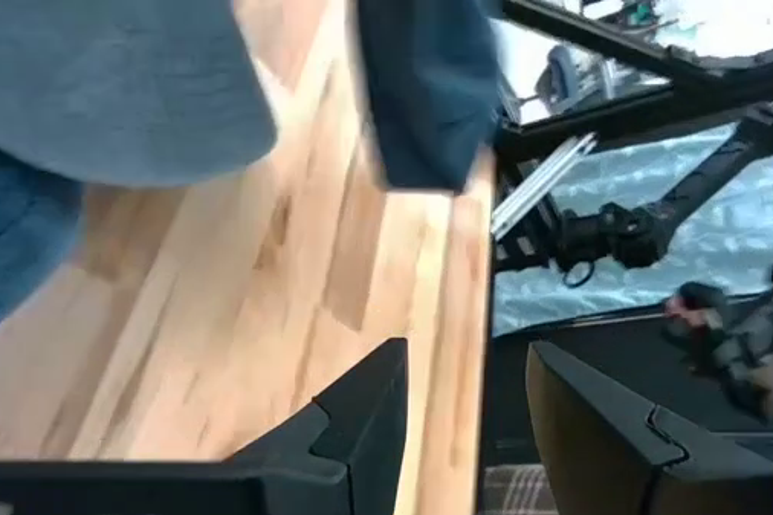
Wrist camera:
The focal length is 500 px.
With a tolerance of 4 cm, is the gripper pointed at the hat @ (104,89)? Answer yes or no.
no

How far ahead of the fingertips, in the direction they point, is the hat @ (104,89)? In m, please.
about 0.038 m

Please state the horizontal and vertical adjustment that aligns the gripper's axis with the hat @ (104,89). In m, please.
left 0.095 m; up 0.058 m

